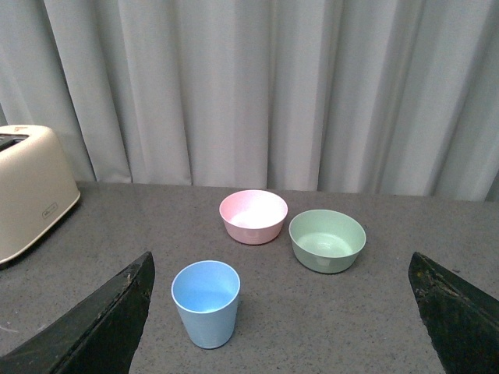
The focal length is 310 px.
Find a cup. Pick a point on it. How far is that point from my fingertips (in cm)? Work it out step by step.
Where the fingertips would meet: at (274, 260), depth ≈ 10.0 cm
Cup: at (205, 288), depth ≈ 40.0 cm
Ahead = object depth − fingertip depth = 40.0 − 10.0 = 30.0 cm
Right of the fingertips ≈ -6.5 cm
Down from the fingertips ≈ 10.4 cm
Total distance = √(ahead² + right² + down²) = √(30.0² + (-6.5)² + 10.4²) = 32.4 cm
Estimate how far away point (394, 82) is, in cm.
59.5
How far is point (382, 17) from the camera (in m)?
0.517
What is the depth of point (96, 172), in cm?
71.4
